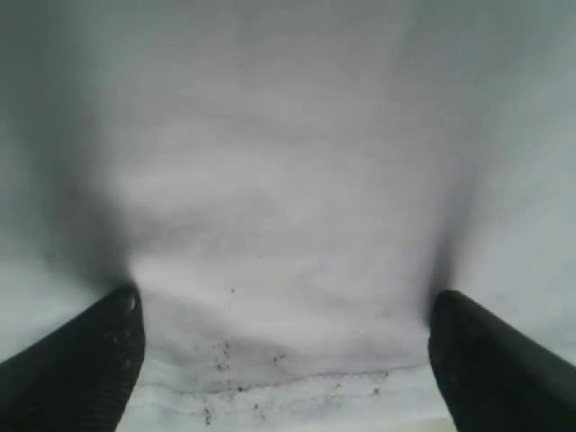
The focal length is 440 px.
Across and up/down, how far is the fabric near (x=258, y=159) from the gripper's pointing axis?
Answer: left: 7 millimetres, up: 41 millimetres
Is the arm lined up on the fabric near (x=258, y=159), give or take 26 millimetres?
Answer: no
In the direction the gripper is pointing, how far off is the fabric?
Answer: 10 millimetres
